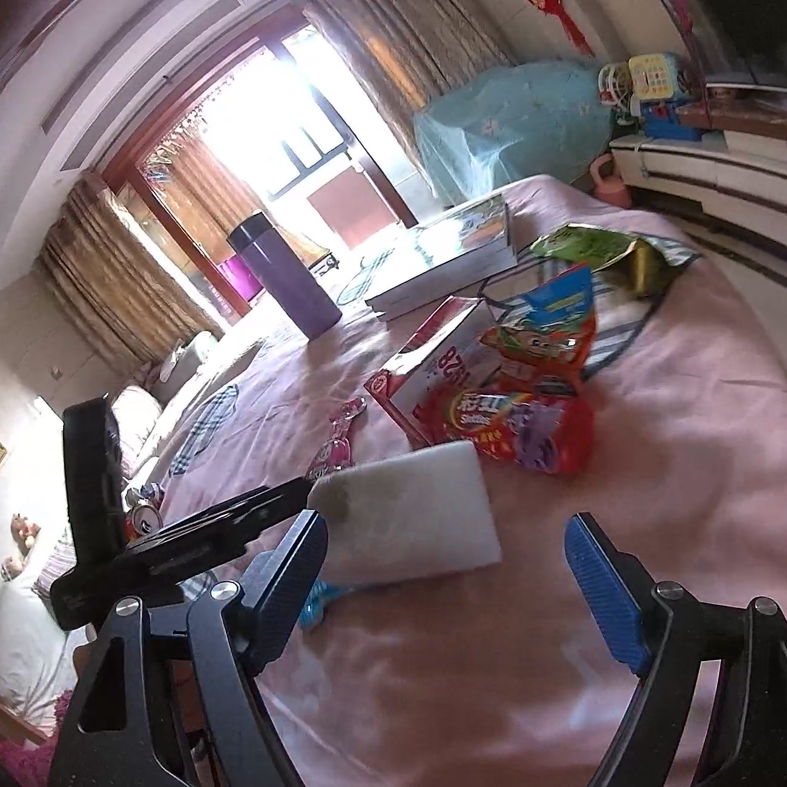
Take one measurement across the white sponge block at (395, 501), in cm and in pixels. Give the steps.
Physical span ≈ 5.1 cm
Edges: (385, 460), (414, 577)
Apparent span = √((414 - 385)² + (577 - 460)²) = 121 px
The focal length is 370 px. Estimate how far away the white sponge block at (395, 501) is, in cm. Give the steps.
Distance from the camera = focal length · physical span / apparent span = 370 · 5.1 / 121 = 15.6 cm
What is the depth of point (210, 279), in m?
2.143
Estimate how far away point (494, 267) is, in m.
0.321
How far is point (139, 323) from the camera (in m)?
1.949
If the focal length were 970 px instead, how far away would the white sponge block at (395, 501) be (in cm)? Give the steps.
Distance from the camera = focal length · physical span / apparent span = 970 · 5.1 / 121 = 40.9 cm
